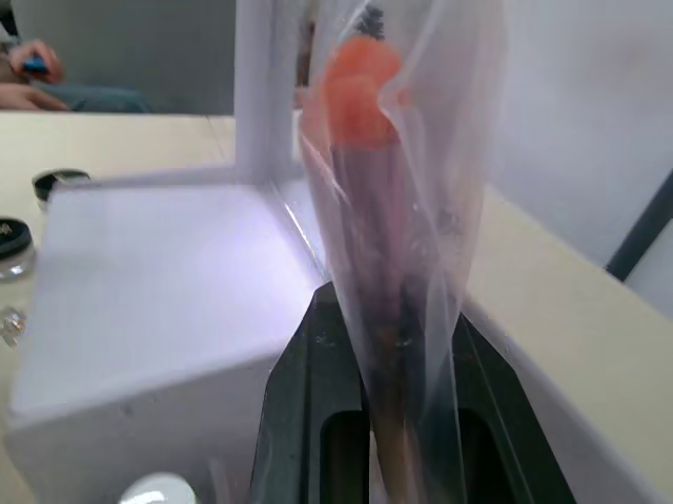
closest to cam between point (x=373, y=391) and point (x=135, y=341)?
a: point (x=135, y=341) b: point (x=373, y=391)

b

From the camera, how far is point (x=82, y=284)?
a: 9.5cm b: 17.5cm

b

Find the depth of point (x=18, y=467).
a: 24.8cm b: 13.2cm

b

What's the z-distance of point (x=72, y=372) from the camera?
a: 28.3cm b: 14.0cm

b

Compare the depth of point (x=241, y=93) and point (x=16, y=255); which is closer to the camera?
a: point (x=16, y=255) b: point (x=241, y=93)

b

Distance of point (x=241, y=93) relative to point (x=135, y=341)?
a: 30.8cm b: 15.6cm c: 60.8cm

b

